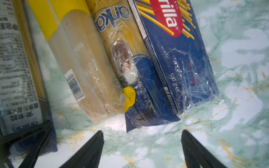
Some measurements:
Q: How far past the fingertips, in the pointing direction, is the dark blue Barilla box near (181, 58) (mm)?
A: The dark blue Barilla box near (181, 58) is 51 mm ahead.
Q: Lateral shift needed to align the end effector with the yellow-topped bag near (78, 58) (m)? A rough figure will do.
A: My estimate is 0.07 m to the left.
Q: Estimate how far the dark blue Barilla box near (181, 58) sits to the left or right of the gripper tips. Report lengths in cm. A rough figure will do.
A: Approximately 5 cm to the right.
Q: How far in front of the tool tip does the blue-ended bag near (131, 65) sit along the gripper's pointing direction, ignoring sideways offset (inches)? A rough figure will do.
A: The blue-ended bag near (131, 65): 2 in.
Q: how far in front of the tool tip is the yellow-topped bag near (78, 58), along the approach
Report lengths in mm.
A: Roughly 44 mm ahead of the tips.
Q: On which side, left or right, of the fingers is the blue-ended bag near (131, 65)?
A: Left, judging by the image.
